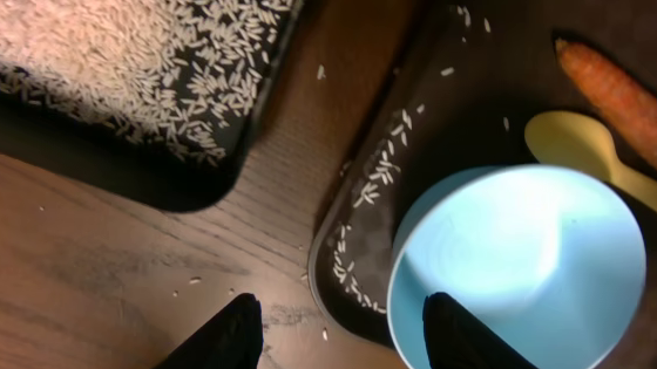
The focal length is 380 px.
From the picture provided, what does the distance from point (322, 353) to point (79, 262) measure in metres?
0.14

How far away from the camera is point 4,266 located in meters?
0.20

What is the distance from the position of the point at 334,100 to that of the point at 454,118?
61 mm

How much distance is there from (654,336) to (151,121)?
0.32 m

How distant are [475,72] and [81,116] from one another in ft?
0.62

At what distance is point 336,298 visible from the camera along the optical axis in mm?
211

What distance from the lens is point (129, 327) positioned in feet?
0.71

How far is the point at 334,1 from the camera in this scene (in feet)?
0.57

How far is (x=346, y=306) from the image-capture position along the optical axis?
0.21 metres

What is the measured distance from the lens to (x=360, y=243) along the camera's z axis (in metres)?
0.20

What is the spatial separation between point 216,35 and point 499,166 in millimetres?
154

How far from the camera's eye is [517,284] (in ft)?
0.71

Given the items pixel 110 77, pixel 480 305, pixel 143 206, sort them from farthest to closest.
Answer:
1. pixel 480 305
2. pixel 143 206
3. pixel 110 77

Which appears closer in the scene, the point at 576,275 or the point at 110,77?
the point at 110,77

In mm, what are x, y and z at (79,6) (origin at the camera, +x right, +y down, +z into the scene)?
(-109, -78, 168)

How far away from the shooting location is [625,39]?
183 mm

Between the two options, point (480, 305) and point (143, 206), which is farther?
point (480, 305)

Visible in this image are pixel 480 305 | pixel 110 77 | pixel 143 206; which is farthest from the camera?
pixel 480 305

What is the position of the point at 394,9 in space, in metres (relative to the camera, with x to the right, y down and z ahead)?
(0.031, -0.082, 0.176)

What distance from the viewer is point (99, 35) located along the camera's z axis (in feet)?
0.56

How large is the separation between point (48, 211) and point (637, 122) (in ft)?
0.96

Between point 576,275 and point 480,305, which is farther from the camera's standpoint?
point 480,305

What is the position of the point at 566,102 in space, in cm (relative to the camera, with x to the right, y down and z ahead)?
(12.2, -4.2, 18.9)
